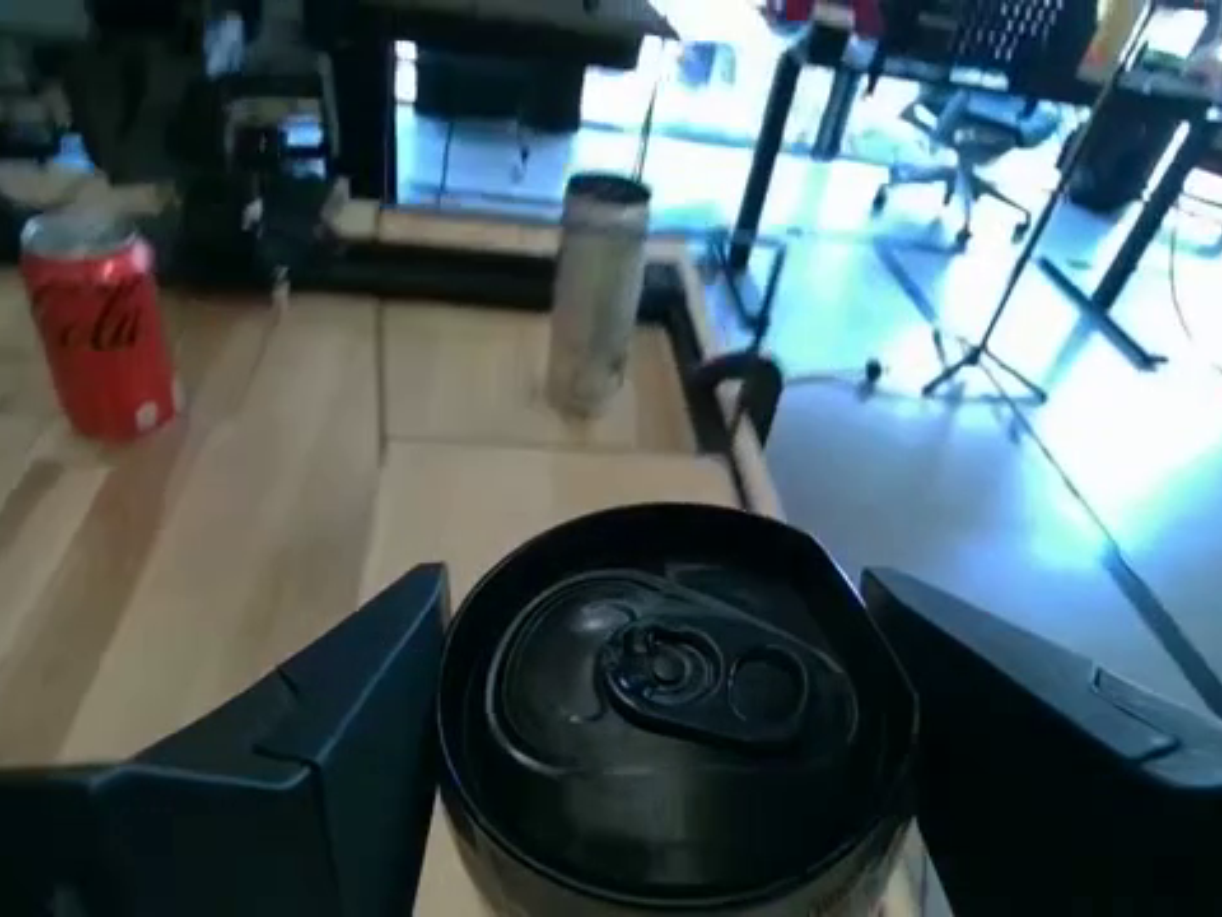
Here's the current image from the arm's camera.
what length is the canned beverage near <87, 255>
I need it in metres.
0.128 m
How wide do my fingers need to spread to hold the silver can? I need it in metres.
0.053 m
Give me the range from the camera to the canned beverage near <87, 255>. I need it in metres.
0.429 m
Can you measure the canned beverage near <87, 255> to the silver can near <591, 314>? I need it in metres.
0.287 m
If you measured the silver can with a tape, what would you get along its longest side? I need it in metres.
0.161 m
